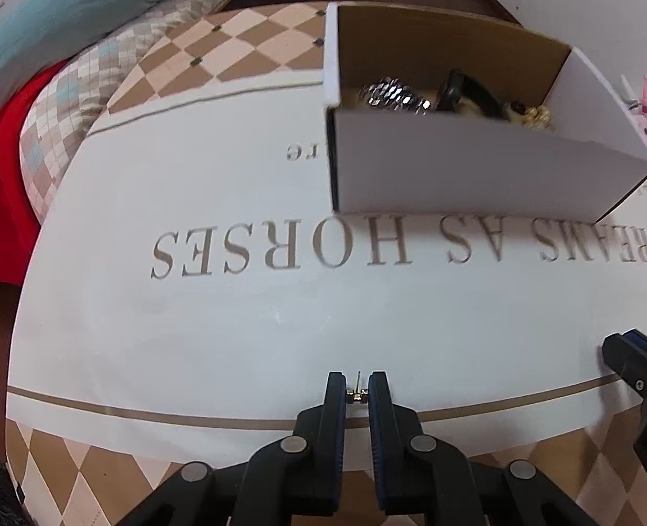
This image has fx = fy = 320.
- Estimate the camera's range to pixel (331,236).
- Pixel (331,236) lies at roughly 0.166 m from the camera.
- Estimate the camera's range to pixel (393,329).
- Pixel (393,329) lies at roughly 0.144 m from the camera.
- Estimate the camera's range to pixel (324,254).
- Pixel (324,254) lies at roughly 0.162 m from the camera.
- Estimate the camera's range to pixel (226,133).
- Pixel (226,133) lies at roughly 0.206 m from the camera.
- Estimate the camera's range to pixel (469,504).
- Pixel (469,504) lies at roughly 0.049 m from the camera.
